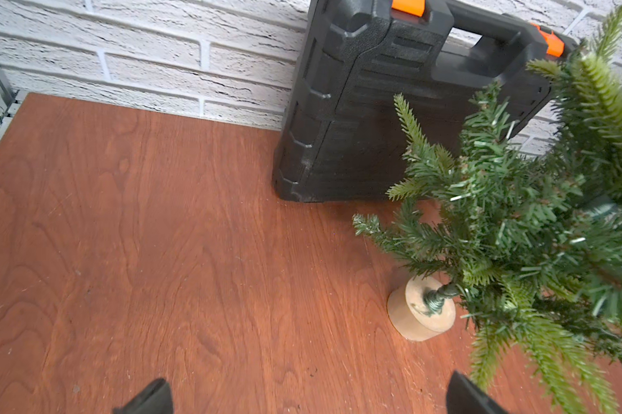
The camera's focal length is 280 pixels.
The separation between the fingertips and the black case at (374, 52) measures 27 centimetres.
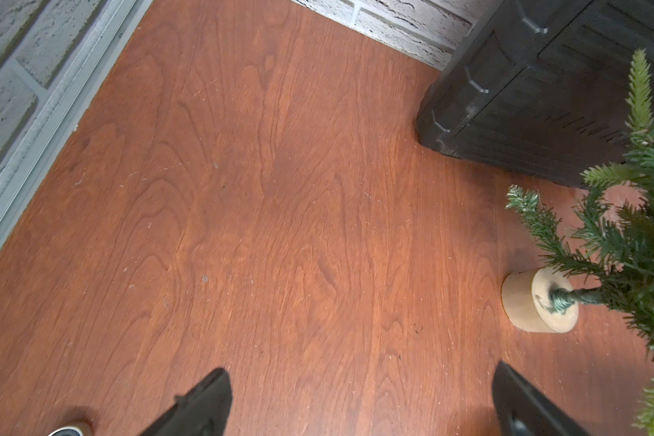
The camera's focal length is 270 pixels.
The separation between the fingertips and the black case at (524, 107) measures 31 centimetres.
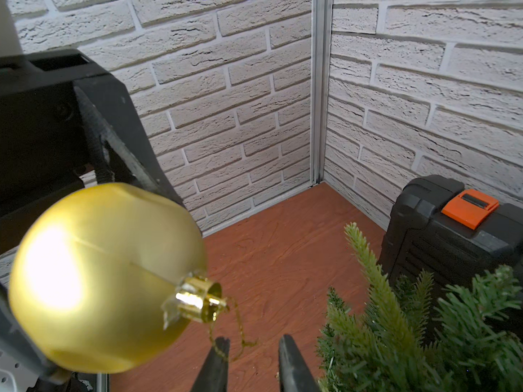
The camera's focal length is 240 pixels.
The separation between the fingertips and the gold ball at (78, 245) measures 7 centimetres.
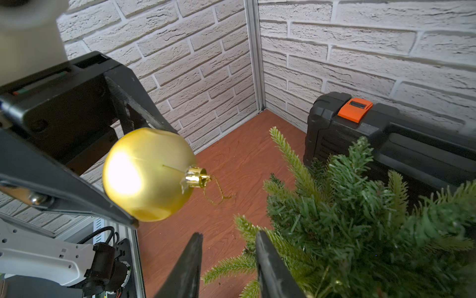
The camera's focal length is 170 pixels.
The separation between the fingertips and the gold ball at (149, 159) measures 6 centimetres.
